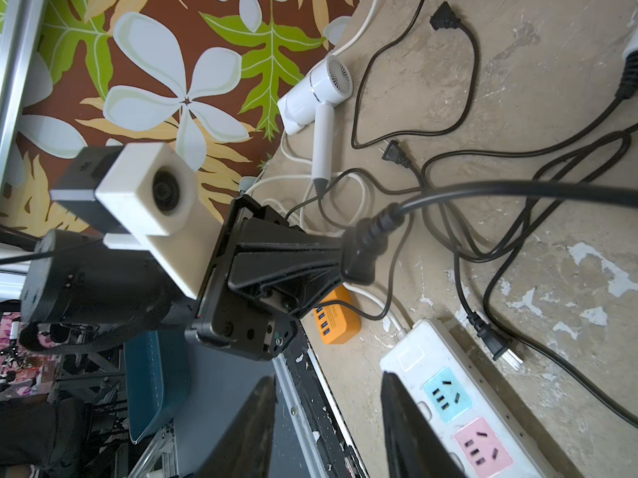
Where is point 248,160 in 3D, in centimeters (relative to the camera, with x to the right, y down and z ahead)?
(-17.3, -18.1, 67.0)

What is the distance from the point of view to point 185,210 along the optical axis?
0.139 metres

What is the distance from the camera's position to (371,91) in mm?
441

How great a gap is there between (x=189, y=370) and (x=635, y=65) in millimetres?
857

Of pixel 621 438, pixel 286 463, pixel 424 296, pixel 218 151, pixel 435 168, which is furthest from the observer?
pixel 218 151

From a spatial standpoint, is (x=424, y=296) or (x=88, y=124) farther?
(x=88, y=124)

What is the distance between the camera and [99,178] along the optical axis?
114mm

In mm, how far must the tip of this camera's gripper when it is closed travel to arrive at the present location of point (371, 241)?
61

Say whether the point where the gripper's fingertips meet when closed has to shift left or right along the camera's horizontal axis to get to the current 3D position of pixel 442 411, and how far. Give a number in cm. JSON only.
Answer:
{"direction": "right", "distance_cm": 11.1}

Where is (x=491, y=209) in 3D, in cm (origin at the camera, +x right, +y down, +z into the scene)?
(18.2, -2.9, 27.8)

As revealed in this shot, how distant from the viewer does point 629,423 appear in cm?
18.6

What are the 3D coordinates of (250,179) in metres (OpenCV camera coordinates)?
(-0.176, -0.143, 0.704)

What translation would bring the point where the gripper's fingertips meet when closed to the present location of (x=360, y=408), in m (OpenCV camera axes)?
(0.050, 0.150, 0.244)

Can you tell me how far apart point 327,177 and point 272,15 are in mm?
336

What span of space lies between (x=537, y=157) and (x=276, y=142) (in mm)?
549

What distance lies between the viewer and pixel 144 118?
0.521 m

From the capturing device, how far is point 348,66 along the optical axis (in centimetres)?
49.9

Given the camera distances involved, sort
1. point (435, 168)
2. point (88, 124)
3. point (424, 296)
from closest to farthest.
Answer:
1. point (424, 296)
2. point (435, 168)
3. point (88, 124)

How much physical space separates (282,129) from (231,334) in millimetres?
593

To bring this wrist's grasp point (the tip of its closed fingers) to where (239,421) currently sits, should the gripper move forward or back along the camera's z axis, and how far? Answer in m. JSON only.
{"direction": "back", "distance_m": 0.023}

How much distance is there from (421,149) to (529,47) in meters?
0.141

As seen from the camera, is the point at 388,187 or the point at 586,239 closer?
the point at 586,239

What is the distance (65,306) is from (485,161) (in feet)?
1.249

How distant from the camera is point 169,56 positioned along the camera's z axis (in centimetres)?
48.5

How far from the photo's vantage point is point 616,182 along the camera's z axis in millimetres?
215

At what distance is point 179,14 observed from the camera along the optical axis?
46.0 centimetres

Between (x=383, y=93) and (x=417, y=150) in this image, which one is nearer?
(x=417, y=150)
